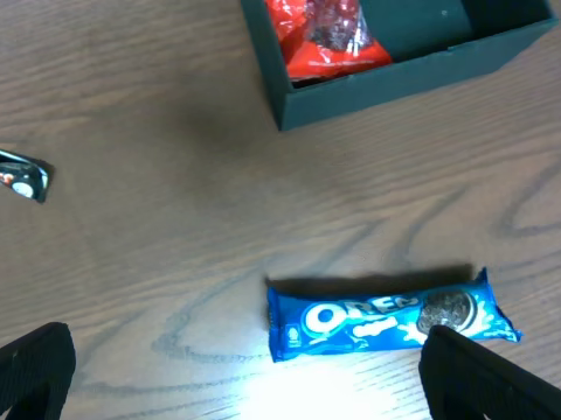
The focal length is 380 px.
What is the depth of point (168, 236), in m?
0.332
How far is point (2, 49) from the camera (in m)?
0.360
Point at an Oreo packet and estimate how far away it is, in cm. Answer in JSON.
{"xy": [351, 324], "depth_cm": 27.8}
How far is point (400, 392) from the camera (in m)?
0.309
